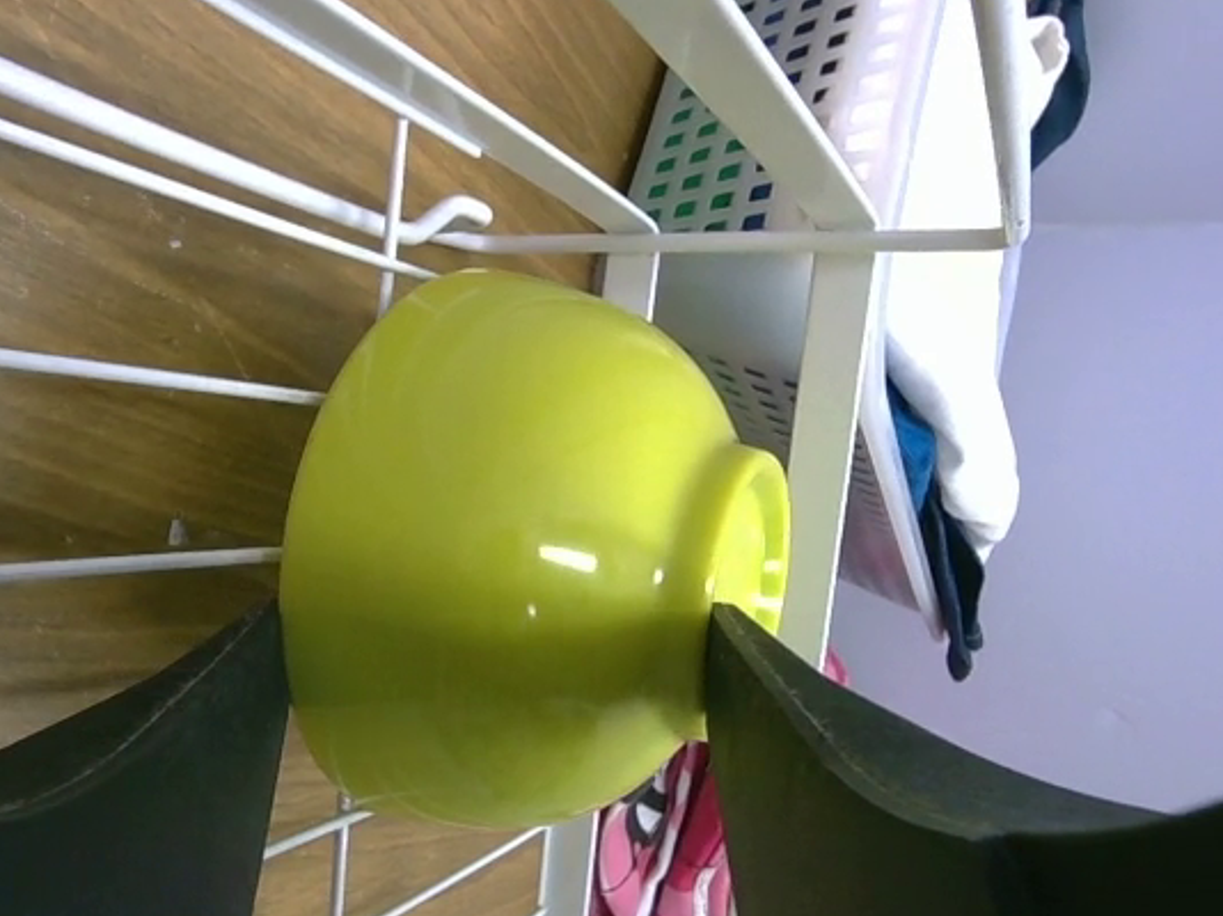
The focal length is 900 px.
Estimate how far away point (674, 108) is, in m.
0.312
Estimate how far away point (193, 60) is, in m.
0.171
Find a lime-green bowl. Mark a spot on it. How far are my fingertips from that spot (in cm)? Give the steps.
Where the fingertips would meet: pixel (496, 625), depth ≈ 14.9 cm
Lime-green bowl: pixel (530, 495), depth ≈ 12.7 cm
Ahead = object depth − fingertip depth = 12.7 − 14.9 = -2.2 cm
Right of the fingertips ≈ 0.6 cm
Down from the fingertips ≈ -2.1 cm
Straight-line distance = √(ahead² + right² + down²) = √((-2.2)² + 0.6² + (-2.1)²) = 3.1 cm
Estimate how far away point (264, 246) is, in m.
0.192
